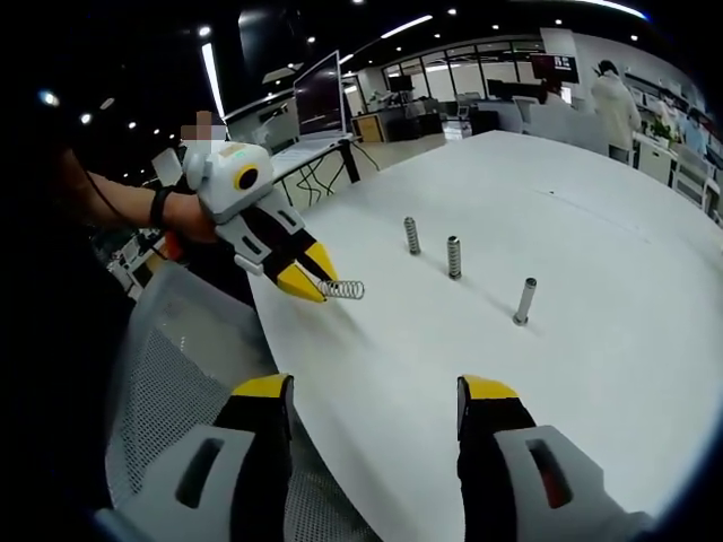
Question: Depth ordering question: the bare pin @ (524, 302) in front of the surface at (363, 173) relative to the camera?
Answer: Yep.

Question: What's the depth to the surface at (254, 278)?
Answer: Roughly 431 mm.

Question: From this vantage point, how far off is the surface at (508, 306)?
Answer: Roughly 238 mm.

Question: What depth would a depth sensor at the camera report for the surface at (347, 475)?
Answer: Roughly 153 mm.

